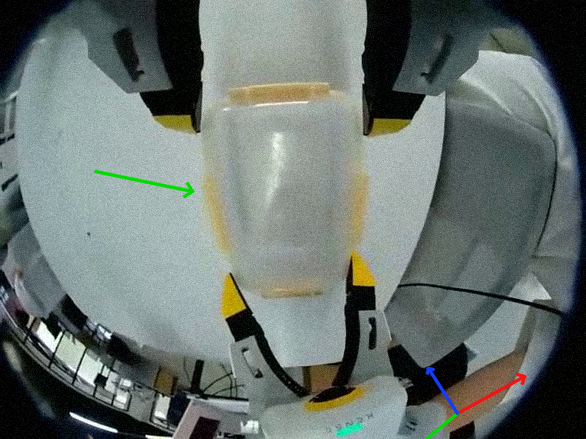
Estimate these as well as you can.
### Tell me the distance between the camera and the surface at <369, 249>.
It's roughly 25.2 cm from the lens.

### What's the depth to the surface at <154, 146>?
I'd estimate 17.8 cm.

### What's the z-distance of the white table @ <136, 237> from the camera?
23.8 cm.

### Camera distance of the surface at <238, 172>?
It's 17.0 cm away.

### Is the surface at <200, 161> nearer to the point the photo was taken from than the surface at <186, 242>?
Yes.

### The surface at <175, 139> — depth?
Somewhere near 17.7 cm.

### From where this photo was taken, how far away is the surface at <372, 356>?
About 10.2 cm.

